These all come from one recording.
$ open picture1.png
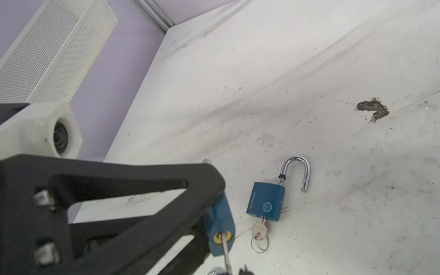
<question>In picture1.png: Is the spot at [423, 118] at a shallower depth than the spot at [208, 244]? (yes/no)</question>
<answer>no</answer>
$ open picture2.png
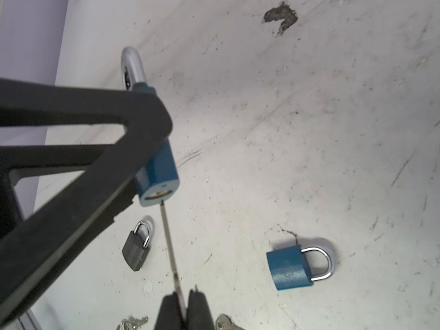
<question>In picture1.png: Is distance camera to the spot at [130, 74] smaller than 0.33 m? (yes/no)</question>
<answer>no</answer>
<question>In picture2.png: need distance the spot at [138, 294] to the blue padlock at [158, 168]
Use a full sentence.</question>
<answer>From the spot at [138, 294] to the blue padlock at [158, 168] it is 0.257 m.</answer>
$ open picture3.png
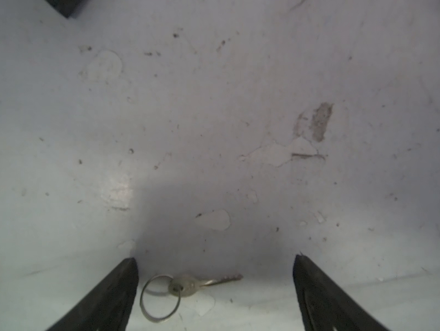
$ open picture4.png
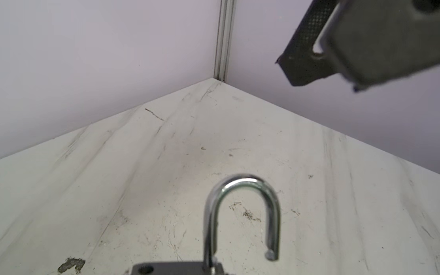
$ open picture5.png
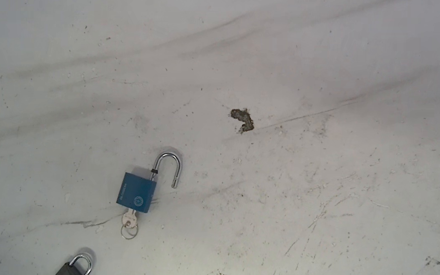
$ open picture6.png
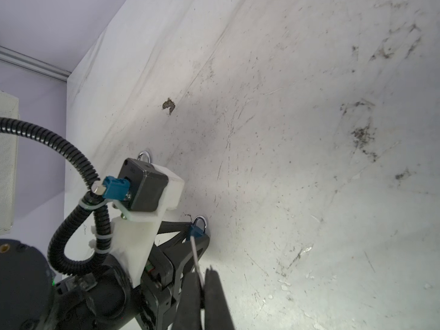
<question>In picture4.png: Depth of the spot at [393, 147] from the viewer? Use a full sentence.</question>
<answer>Seen from the camera, the spot at [393, 147] lies at a depth of 0.655 m.</answer>
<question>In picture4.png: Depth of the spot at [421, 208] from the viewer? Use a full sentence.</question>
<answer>The distance between the camera and the spot at [421, 208] comes out to 0.483 m.</answer>
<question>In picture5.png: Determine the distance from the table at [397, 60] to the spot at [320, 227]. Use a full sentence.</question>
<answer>A straight line from the table at [397, 60] to the spot at [320, 227] would be 0.190 m long.</answer>
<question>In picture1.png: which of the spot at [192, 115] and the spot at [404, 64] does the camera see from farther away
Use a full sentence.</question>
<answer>Of the spot at [192, 115] and the spot at [404, 64], the camera is farther from the spot at [192, 115].</answer>
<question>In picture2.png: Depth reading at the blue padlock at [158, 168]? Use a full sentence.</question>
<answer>The camera is separated from the blue padlock at [158, 168] by 0.088 m.</answer>
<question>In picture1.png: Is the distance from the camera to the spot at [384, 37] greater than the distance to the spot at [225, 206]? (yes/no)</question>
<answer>yes</answer>
